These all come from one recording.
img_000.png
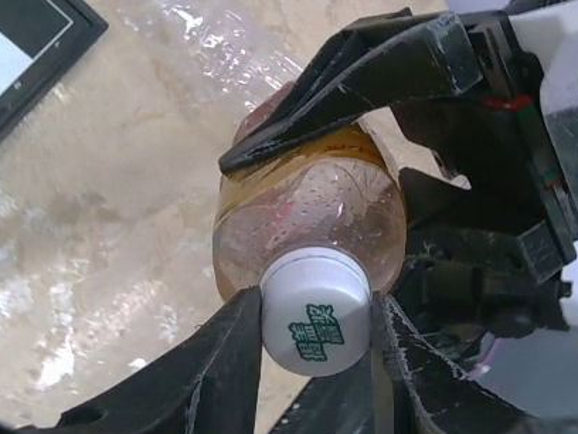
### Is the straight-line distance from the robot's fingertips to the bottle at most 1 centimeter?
no

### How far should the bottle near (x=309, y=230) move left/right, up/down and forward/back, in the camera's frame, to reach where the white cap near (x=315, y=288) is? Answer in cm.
0.3 centimeters to the right, 1.3 centimeters down, 3.1 centimeters back

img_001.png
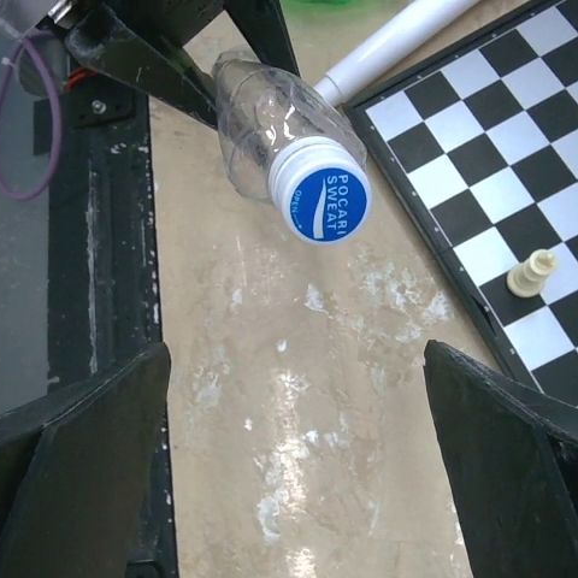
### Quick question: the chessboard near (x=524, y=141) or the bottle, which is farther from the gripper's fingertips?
the chessboard

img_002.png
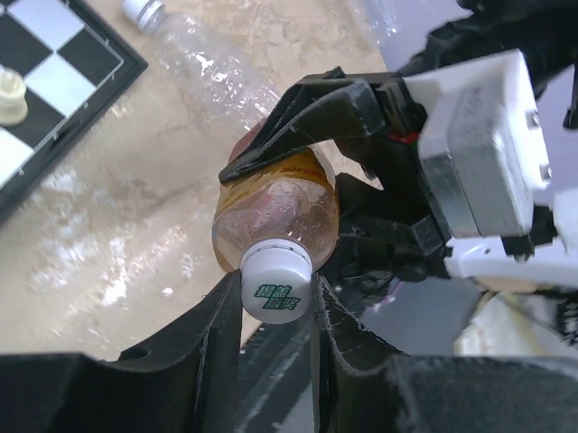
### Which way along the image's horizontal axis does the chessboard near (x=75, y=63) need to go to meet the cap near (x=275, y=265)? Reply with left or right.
right

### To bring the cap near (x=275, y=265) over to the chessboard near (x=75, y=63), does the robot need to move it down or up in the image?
up

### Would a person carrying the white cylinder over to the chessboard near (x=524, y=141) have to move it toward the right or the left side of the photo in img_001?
right

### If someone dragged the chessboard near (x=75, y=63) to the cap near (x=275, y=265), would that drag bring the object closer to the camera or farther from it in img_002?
closer

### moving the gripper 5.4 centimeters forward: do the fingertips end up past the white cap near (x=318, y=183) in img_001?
yes

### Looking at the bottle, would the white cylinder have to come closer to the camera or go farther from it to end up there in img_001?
closer

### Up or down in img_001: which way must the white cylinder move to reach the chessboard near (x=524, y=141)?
down

